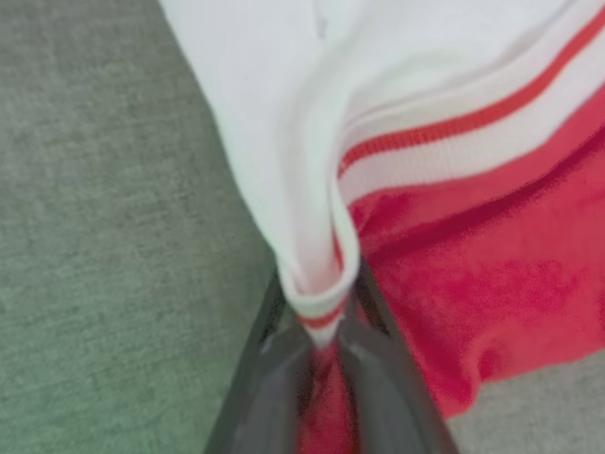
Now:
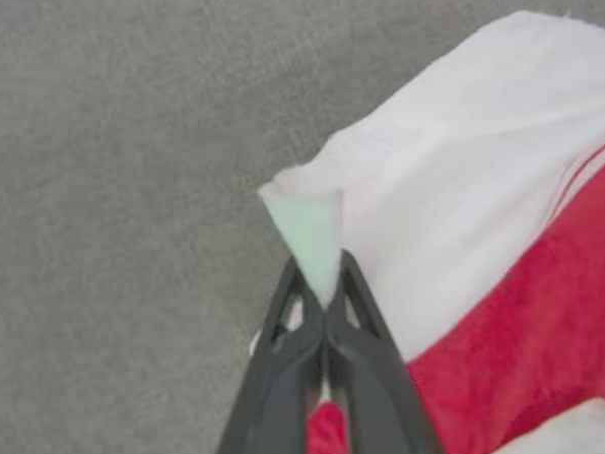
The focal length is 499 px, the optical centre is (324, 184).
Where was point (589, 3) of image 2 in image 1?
out of view
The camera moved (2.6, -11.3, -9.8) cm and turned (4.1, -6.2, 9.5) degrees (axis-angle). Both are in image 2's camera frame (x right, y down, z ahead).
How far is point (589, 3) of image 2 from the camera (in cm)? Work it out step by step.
Match in image 1: out of view, so can't triangulate
Estimated depth ~ 22.3 cm
